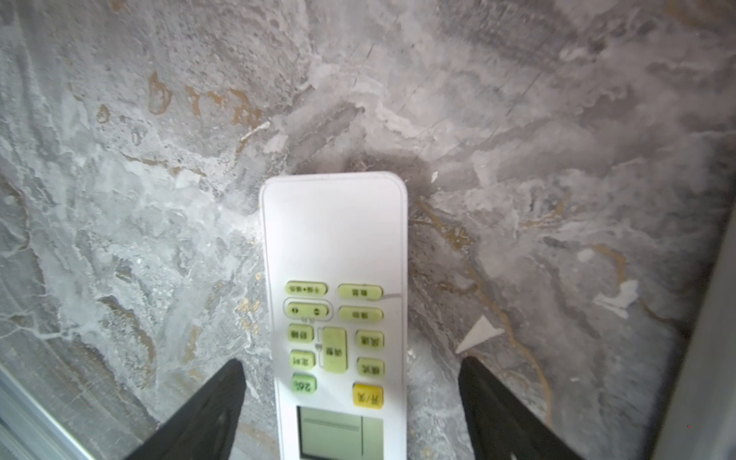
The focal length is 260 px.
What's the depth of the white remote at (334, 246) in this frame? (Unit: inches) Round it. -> 4 in
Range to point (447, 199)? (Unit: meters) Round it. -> 0.10 m
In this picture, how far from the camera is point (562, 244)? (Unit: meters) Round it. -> 0.09 m
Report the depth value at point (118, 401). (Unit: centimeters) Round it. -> 15 cm
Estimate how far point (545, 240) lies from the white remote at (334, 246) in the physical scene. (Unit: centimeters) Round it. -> 8 cm
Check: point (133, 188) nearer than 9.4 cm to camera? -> no
